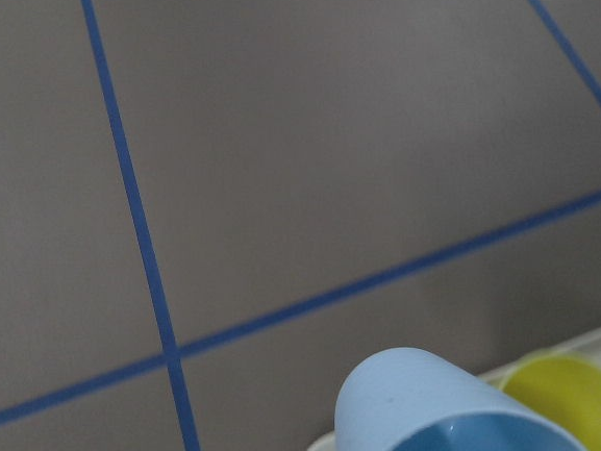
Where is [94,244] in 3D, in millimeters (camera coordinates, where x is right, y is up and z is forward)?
(-167, -15, 395)

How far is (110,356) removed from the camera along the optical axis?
35.8 cm

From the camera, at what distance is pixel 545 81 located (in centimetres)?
43.9

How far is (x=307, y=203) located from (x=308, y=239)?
0.032m

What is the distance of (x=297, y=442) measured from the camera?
12.95 inches

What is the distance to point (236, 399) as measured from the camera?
342 millimetres

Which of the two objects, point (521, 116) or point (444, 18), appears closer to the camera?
point (521, 116)

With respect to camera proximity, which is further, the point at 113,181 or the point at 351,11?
the point at 351,11

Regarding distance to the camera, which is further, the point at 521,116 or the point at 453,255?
the point at 521,116

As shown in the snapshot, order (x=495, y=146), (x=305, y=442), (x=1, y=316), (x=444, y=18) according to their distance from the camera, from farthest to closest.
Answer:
(x=444, y=18), (x=495, y=146), (x=1, y=316), (x=305, y=442)

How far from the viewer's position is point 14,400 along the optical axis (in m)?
0.348

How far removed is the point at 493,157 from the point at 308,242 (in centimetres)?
17.4

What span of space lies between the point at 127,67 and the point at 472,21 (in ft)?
1.097

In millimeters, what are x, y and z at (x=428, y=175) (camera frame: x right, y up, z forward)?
(108, 42, 407)

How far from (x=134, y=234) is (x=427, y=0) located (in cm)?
35.9

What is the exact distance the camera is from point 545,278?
367 mm

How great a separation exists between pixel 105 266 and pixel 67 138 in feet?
0.436

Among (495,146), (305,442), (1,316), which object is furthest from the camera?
(495,146)

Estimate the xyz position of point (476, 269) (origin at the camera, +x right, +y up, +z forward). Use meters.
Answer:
(0.136, -0.034, 0.372)

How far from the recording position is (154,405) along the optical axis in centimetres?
34.2

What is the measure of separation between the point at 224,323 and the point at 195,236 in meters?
0.076

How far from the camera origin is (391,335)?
0.355m

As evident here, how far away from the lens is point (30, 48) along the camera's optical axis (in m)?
0.481
